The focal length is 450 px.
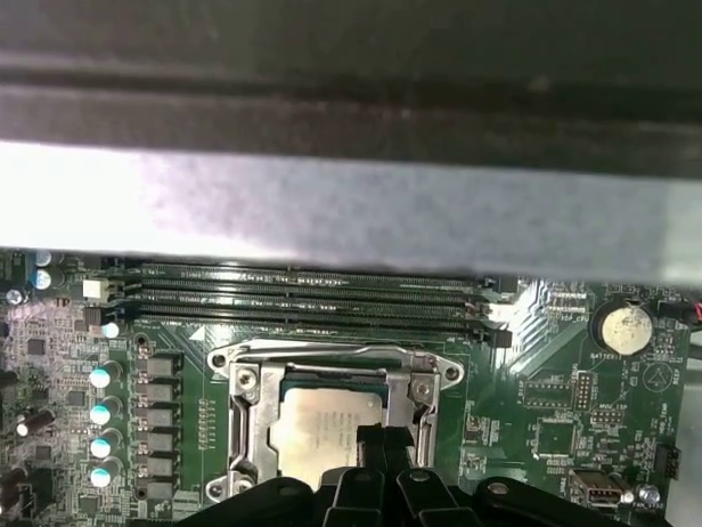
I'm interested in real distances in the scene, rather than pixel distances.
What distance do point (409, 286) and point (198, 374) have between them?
9.4cm

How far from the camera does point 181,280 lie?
0.18 m

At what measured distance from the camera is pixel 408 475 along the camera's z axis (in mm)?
114

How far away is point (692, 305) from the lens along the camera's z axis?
0.544 feet

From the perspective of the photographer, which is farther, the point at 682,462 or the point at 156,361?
the point at 682,462

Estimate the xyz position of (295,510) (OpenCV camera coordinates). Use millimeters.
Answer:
(-12, 54, 97)

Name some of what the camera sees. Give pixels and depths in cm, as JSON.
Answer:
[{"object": "cpu", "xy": [316, 435], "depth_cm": 17.9}, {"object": "round coin battery", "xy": [626, 327], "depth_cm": 17.5}]

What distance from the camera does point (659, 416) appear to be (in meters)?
0.18

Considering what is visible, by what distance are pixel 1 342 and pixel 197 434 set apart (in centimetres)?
8.9

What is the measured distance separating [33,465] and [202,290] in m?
0.11

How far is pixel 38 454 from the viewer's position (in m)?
0.19

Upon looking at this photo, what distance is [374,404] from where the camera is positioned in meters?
0.18

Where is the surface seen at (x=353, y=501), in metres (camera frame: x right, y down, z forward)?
(0.001, 0.051, 0.095)

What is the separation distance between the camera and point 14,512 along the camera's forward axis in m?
0.18

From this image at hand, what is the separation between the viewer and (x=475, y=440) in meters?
0.19

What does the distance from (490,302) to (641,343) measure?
2.58 inches

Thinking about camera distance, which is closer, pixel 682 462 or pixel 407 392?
pixel 407 392
